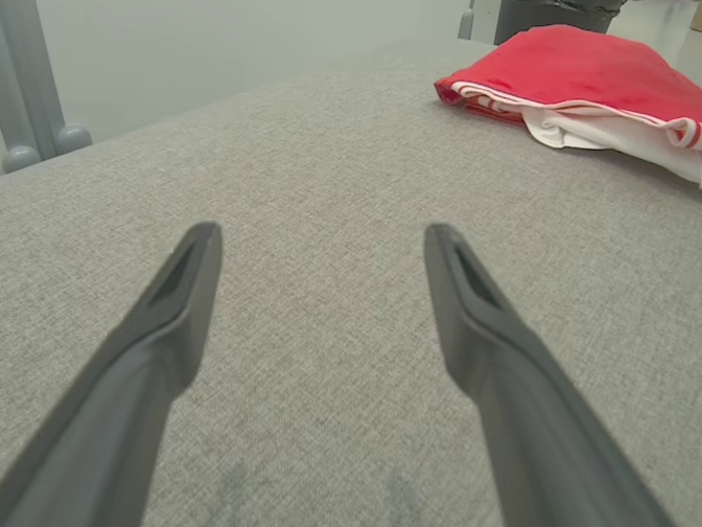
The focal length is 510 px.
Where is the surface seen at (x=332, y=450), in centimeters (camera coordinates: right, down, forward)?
(-0.6, 5.7, 16.3)

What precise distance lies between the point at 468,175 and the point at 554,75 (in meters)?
0.14

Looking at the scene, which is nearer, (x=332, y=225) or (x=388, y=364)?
(x=388, y=364)

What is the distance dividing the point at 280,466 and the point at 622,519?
0.12 m

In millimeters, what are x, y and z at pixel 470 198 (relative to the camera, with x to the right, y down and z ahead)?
(64, -36, 280)

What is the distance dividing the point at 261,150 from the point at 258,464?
20.3cm

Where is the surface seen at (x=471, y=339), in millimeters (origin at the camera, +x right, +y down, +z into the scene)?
(19, 12, 84)

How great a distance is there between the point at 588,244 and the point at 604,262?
0.046 feet

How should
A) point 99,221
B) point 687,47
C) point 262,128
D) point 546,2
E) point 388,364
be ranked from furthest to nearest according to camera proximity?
point 687,47 > point 546,2 > point 262,128 > point 99,221 > point 388,364

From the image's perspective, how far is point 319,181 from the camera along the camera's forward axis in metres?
0.28

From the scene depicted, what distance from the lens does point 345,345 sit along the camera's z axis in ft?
0.63

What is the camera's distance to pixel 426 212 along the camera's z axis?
0.871 ft

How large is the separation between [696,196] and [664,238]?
6.6cm

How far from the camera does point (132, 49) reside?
597mm

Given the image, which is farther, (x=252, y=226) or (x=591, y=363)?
(x=252, y=226)

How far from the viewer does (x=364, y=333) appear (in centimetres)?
19.9

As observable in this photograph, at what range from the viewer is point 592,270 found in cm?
24.7

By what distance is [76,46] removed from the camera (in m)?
0.54

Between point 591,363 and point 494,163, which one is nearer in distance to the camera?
point 591,363

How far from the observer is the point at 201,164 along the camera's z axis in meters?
0.29

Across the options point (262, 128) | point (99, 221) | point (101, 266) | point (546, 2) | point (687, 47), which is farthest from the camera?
point (687, 47)

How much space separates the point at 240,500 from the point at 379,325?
0.268 feet

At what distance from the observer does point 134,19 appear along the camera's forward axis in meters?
0.58
